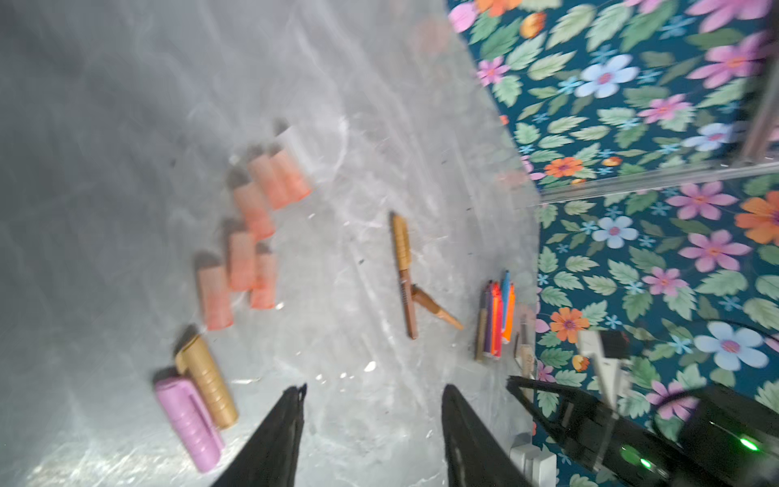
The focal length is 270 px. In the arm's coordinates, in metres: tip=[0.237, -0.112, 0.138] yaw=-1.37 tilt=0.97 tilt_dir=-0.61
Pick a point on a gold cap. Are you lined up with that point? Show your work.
Gold cap: pixel (208, 388)
Going straight down, the gripper lands at: (228, 349)
Offset right in the image ≈ -0.014 m
Offset up in the image ≈ -0.018 m
Image right, in the arm's axes = (cos(yaw), sin(yaw)) = (cos(-1.37), sin(-1.37)) = (0.199, -0.980)
Image up, in the arm's axes = (-sin(yaw), cos(yaw)) = (0.980, 0.199)
Move = offset right × image right + offset up × image up = -0.014 × (0.199, -0.980) + (-0.018) × (0.980, 0.199) = (-0.020, 0.010) m
New position = tip + move = (0.237, -0.112) + (-0.020, 0.010) = (0.217, -0.102) m
Distance to move = √((-0.020)² + 0.010²) = 0.022 m
Lined up (within 0.02 m)? 0.022 ≥ 0.02, so no
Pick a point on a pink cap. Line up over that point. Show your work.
Pink cap: pixel (190, 421)
Going straight down, the gripper lands at: (228, 349)
Offset right in the image ≈ -0.022 m
Offset up in the image ≈ -0.032 m
Image right, in the arm's axes = (cos(yaw), sin(yaw)) = (cos(-1.37), sin(-1.37)) = (0.199, -0.980)
Image up, in the arm's axes = (-sin(yaw), cos(yaw)) = (0.980, 0.199)
Move = offset right × image right + offset up × image up = -0.022 × (0.199, -0.980) + (-0.032) × (0.980, 0.199) = (-0.036, 0.015) m
New position = tip + move = (0.237, -0.112) + (-0.036, 0.015) = (0.201, -0.097) m
Distance to move = √((-0.036)² + 0.015²) = 0.039 m
Already lined up (within 0.02 m)? 0.039 ≥ 0.02, so no
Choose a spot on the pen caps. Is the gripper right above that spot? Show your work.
Pen caps: pixel (248, 235)
Going straight down, the gripper lands at: (228, 349)
Offset right in the image ≈ 0.003 m
Offset up in the image ≈ 0.070 m
Image right, in the arm's axes = (cos(yaw), sin(yaw)) = (cos(-1.37), sin(-1.37)) = (0.199, -0.980)
Image up, in the arm's axes = (-sin(yaw), cos(yaw)) = (0.980, 0.199)
Move = offset right × image right + offset up × image up = 0.003 × (0.199, -0.980) + 0.070 × (0.980, 0.199) = (0.069, 0.011) m
New position = tip + move = (0.237, -0.112) + (0.069, 0.011) = (0.306, -0.101) m
Distance to move = √(0.069² + 0.011²) = 0.070 m
Lined up (within 0.02 m)? 0.070 ≥ 0.02, so no
